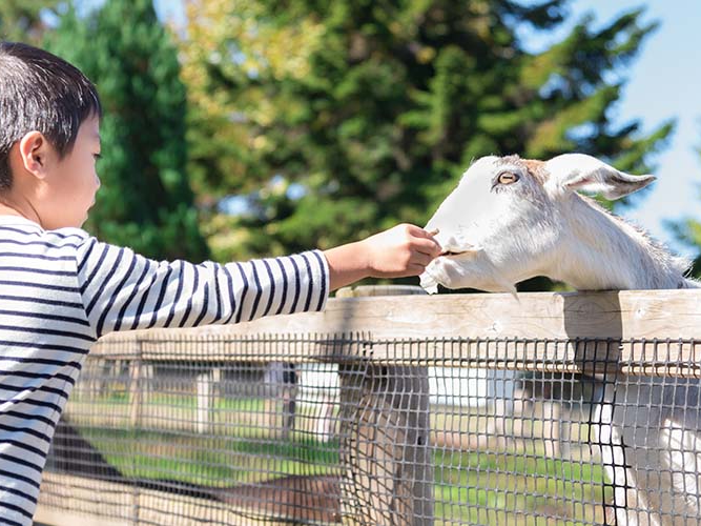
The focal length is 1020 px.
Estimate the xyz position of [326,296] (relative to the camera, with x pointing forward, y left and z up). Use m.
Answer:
(1.85, 0.04, -0.06)

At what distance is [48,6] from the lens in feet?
98.1

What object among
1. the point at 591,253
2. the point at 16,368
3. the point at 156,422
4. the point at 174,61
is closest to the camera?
the point at 16,368

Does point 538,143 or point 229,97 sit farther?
point 229,97

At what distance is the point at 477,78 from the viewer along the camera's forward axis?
1795 cm

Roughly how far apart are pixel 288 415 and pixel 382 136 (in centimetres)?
1583

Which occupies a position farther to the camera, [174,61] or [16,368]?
[174,61]

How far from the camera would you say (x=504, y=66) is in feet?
59.7

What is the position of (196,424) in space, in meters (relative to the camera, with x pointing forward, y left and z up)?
(3.94, 0.60, -0.62)

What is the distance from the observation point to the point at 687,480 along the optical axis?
275 centimetres

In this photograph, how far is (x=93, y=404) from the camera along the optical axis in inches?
186

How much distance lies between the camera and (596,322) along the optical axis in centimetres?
262

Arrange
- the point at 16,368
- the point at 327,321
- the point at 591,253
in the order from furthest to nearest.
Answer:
the point at 327,321, the point at 591,253, the point at 16,368

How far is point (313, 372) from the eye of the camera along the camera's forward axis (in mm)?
3644

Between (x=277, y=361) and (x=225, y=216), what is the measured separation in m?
24.2

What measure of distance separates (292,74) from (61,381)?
864 inches

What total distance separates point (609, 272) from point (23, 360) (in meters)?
1.67

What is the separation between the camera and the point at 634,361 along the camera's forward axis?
2489 mm

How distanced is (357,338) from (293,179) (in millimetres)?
17529

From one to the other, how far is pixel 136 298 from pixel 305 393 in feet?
5.98

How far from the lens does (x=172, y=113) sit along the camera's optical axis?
1947 centimetres

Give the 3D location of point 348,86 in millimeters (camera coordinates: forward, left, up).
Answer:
(18734, 39, 3242)

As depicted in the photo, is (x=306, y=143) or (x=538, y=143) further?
(x=306, y=143)
